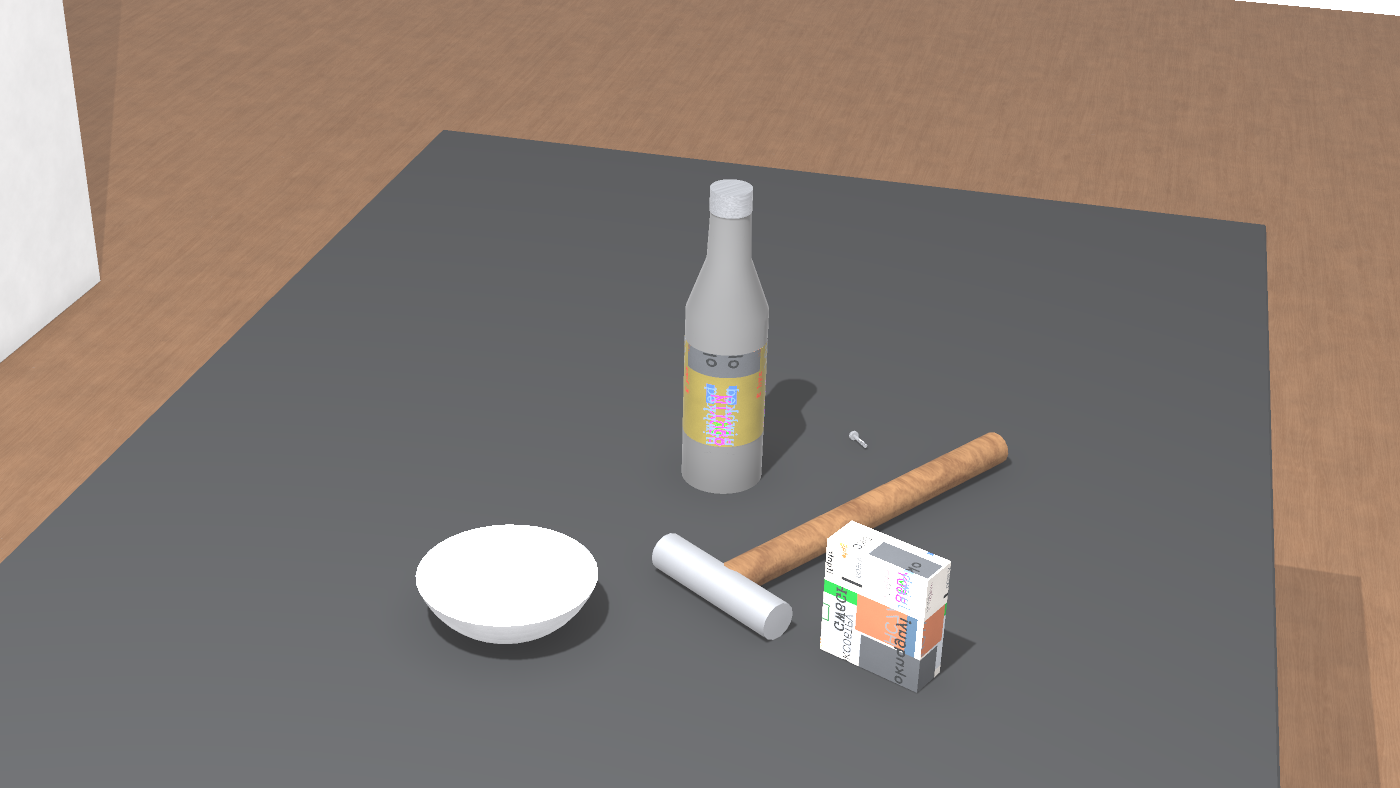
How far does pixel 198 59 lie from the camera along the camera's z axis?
4799 millimetres

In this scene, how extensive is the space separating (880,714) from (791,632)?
0.327 feet

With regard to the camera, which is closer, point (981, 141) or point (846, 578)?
point (846, 578)

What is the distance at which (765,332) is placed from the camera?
1392mm

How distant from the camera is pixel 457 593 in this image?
1.30 m

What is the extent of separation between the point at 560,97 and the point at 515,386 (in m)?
3.14

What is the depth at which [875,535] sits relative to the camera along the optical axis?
48.46 inches

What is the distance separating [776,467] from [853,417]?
102mm

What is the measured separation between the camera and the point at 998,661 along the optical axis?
49.70 inches

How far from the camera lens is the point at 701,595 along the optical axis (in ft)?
4.29

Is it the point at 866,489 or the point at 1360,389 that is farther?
the point at 1360,389

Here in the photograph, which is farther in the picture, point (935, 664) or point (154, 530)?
point (154, 530)

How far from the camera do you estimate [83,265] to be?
361.1 cm

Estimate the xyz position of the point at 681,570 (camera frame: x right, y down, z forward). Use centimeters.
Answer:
(-1.3, 11.9, 131.4)

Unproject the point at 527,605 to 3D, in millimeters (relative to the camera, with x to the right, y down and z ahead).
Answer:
(-115, 141, 1297)

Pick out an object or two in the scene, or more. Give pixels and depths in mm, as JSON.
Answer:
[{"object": "bowl", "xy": [507, 582], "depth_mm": 1317}, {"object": "hammer", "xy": [810, 537], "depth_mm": 1344}]

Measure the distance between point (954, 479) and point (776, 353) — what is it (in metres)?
0.26

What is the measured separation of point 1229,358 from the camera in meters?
1.65
